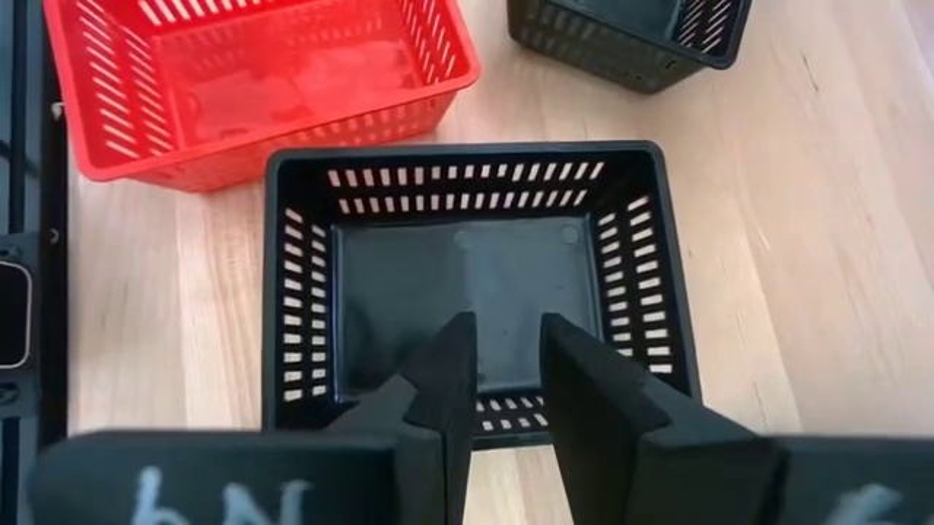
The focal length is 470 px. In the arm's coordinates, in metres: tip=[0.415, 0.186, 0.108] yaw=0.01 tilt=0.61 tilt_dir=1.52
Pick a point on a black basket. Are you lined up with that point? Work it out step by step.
Black basket: at (482, 277)
Where the gripper would land, going straight down: (479, 366)
Offset right in the picture ≈ 0.001 m
Offset up in the picture ≈ 0.042 m
Picture right, in the arm's axes = (cos(yaw), sin(yaw)) = (cos(0.01), sin(0.01)) = (1.000, 0.010)
Picture up, in the arm's axes = (-sin(yaw), cos(yaw)) = (-0.010, 1.000)
Move = offset right × picture right + offset up × picture up = 0.001 × (1.000, 0.010) + 0.042 × (-0.010, 1.000) = (0.001, 0.042) m
New position = tip + move = (0.415, 0.186) + (0.001, 0.042) = (0.416, 0.228) m
Length of the move = √(0.001² + 0.042²) = 0.042 m
Lined up (within 0.02 m)? 0.042 ≥ 0.02, so no
